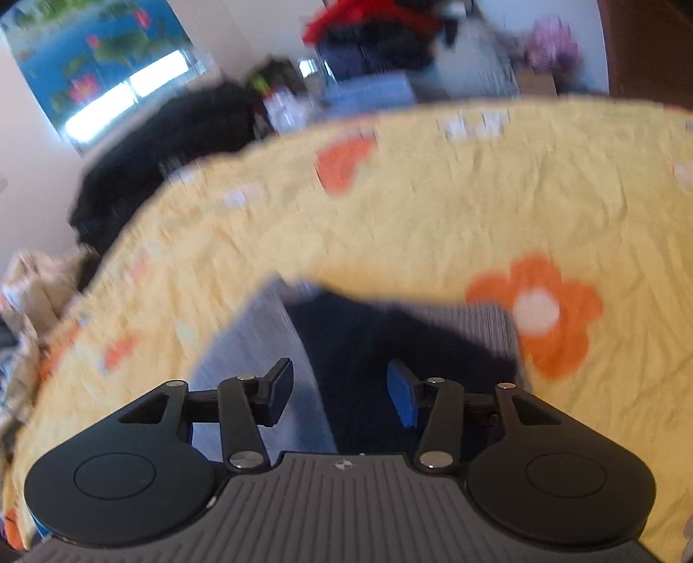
is the camera less than 0.28 m away from point (202,121)
True or false?
False.

Camera-to-point (507,394) range in m? Use a full sentence.
From the viewpoint of this photo, point (507,394) is 0.081 m away.

Camera-to-point (400,78) range in m? Use a full sentence.
The distance between the lens and point (400,78) is 0.621 m.

Compared to point (551,488), how much farther from the lens is point (107,260) in m? Use a full sentence.
The extra depth of point (107,260) over point (551,488) is 0.524 m.

Guess how far point (326,264) is from the lens. Measure in m. Use a full sentence.
The camera depth at point (326,264) is 0.299 m.

How far off is point (202,121) from point (507,394) in m? Use a full sentence.
In the real scene, point (507,394) and point (202,121) are separated by 0.856 m, point to point.

